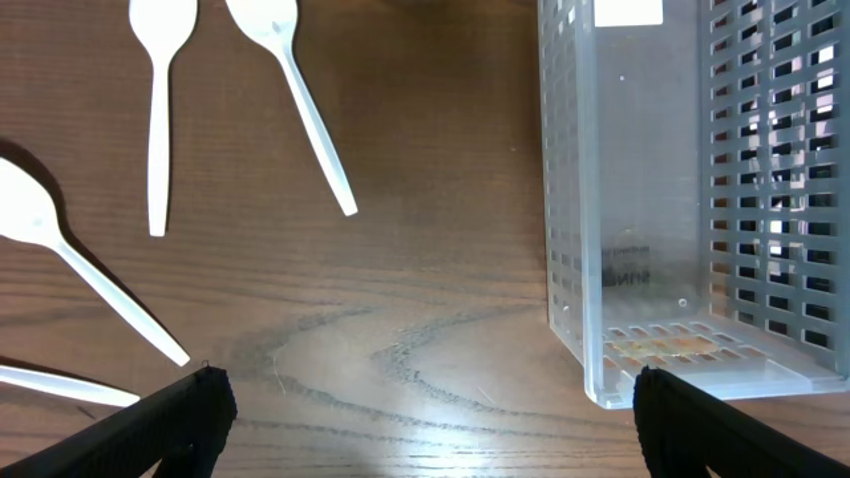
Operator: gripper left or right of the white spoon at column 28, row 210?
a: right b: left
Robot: a
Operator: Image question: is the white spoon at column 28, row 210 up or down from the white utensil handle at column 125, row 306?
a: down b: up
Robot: b
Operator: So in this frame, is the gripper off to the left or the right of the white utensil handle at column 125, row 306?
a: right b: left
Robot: a
